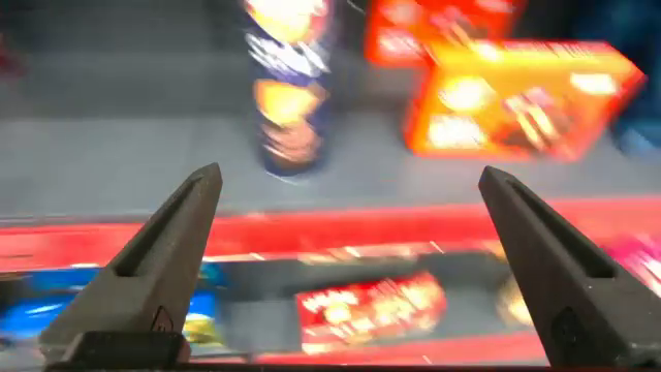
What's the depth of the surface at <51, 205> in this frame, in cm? Roughly 28.6 cm.
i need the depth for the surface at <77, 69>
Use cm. Roughly 41.9 cm.
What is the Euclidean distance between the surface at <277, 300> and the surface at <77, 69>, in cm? Roughly 48.5 cm.
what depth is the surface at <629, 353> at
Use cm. Roughly 6.1 cm.
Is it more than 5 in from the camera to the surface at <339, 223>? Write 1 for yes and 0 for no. 1
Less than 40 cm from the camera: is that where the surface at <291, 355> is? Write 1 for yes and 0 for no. 0
